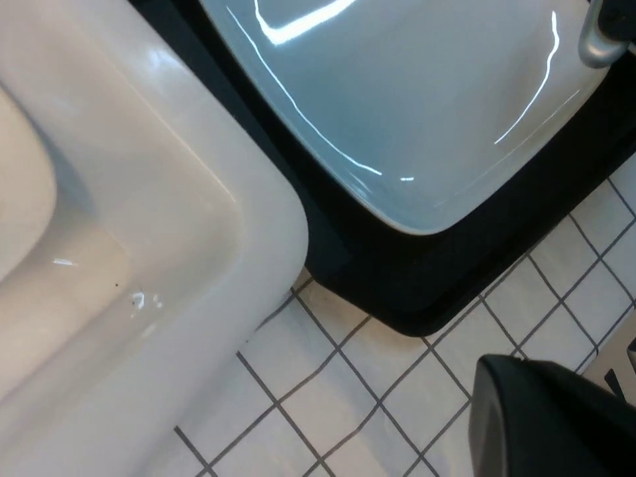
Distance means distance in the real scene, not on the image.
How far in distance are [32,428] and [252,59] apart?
23.4 centimetres

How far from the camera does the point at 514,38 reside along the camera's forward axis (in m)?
0.42

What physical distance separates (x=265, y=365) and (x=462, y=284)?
132 mm

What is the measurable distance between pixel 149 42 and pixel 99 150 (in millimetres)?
62

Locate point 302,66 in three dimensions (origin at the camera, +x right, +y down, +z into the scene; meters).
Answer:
(-0.009, -0.101, 0.352)

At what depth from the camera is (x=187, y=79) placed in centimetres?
18.4

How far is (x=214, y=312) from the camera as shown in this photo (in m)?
0.17

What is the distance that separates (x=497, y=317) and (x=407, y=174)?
10.7cm

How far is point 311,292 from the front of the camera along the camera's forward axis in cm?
33.6

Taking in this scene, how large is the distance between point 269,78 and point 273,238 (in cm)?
18.2

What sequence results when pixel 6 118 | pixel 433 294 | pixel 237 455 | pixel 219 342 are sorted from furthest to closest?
pixel 433 294, pixel 237 455, pixel 6 118, pixel 219 342

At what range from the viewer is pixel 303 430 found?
322mm

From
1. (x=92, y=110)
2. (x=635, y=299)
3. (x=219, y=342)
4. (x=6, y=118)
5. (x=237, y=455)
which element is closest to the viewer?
(x=219, y=342)

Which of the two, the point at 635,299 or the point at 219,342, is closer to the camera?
the point at 219,342

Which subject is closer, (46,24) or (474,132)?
(46,24)

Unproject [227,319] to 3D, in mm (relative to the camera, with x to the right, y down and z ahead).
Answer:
(-26, 24, 174)

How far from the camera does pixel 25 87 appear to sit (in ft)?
0.76

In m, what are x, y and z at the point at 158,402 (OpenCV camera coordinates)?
(-0.044, 0.045, 0.163)

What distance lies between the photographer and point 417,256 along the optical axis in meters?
0.36

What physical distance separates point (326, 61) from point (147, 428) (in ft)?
0.85

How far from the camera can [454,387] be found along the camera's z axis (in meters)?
0.36

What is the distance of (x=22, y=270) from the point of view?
0.932 ft

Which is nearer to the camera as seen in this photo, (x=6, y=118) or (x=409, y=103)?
(x=6, y=118)
